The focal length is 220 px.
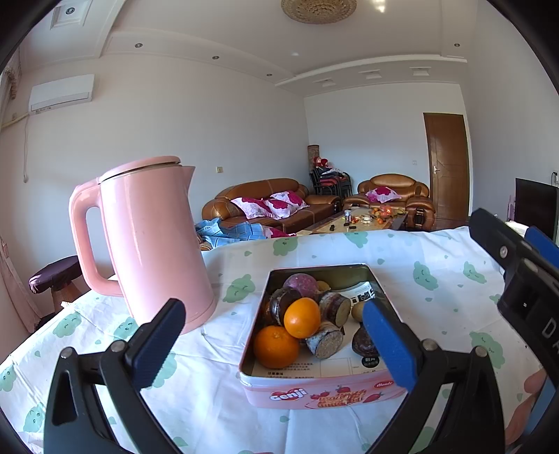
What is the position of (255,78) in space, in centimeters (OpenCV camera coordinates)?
(-32.5, -287.1, 303.7)

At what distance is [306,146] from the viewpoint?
4.406 meters

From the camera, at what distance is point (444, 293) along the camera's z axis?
250 millimetres

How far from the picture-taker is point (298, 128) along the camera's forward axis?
4.138m

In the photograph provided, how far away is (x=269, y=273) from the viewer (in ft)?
1.026

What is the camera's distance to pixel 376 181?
354.7cm

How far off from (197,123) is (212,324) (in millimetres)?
2858

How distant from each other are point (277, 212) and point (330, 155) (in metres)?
2.502

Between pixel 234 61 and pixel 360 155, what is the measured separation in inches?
116.98

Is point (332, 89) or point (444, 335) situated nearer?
point (444, 335)

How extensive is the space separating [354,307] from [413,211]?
3183 millimetres

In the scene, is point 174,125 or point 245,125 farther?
point 245,125

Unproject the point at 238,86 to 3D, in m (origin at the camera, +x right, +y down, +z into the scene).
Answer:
(-0.573, -2.482, 2.802)

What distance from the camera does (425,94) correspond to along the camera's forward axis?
2632mm

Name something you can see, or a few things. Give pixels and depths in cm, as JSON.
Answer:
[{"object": "pink tin", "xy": [314, 393], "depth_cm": 12.9}, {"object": "pink kettle", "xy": [150, 241], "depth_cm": 22.7}, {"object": "orange", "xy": [301, 317], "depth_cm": 18.7}]

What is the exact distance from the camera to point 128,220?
8.22 inches

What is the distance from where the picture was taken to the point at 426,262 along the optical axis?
320 mm
